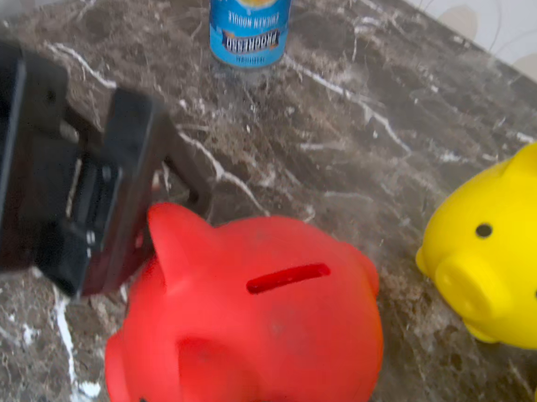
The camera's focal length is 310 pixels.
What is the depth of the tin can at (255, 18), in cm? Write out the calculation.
Real size ~ 7.7 cm
Edges: (209, 18), (288, 18)
Apparent size = 288 - 209 = 79 px
Distance from the camera = focal length * real size / apparent size = 310 * 7.7 / 79 = 30.2 cm
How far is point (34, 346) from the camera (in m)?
0.197
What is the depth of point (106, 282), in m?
0.110
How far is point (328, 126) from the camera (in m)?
0.301
